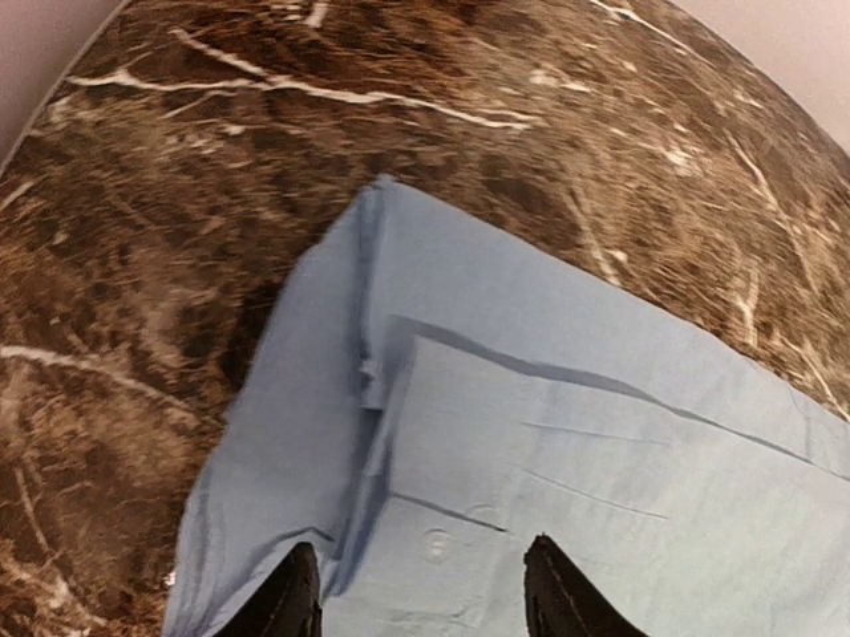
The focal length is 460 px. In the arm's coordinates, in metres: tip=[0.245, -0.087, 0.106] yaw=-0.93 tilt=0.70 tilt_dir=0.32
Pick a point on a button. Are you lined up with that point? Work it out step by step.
Button: at (438, 540)
Spot straight below the gripper: (370, 505)
Offset right in the picture ~ 0.028 m
Offset up in the picture ~ -0.017 m
Picture right, in the arm's axes = (cos(yaw), sin(yaw)) = (cos(-0.93), sin(-0.93)) = (0.598, -0.802)
Picture up, in the arm's axes = (-sin(yaw), cos(yaw)) = (0.802, 0.598)
Move = offset right * picture right + offset up * picture up = 0.028 * (0.598, -0.802) + (-0.017) * (0.802, 0.598) = (0.003, -0.033) m
New position = tip + move = (0.245, -0.087) + (0.003, -0.033) = (0.248, -0.120) m
Distance to move = sqrt(0.003**2 + (-0.033)**2) = 0.033 m
Lined up (within 0.02 m)? 0.033 >= 0.02, so no
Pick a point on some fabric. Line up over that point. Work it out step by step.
Fabric: at (456, 397)
Spot straight below the gripper: (370, 505)
Offset right in the picture ~ 0.036 m
Offset up in the picture ~ 0.043 m
Picture right, in the arm's axes = (cos(yaw), sin(yaw)) = (cos(-0.93), sin(-0.93)) = (0.598, -0.802)
Picture up, in the arm's axes = (-sin(yaw), cos(yaw)) = (0.802, 0.598)
Move = offset right * picture right + offset up * picture up = 0.036 * (0.598, -0.802) + 0.043 * (0.802, 0.598) = (0.056, -0.003) m
New position = tip + move = (0.245, -0.087) + (0.056, -0.003) = (0.301, -0.090) m
Distance to move = sqrt(0.056**2 + (-0.003)**2) = 0.056 m
Lined up before moving (within 0.02 m)? 0.056 >= 0.02, so no
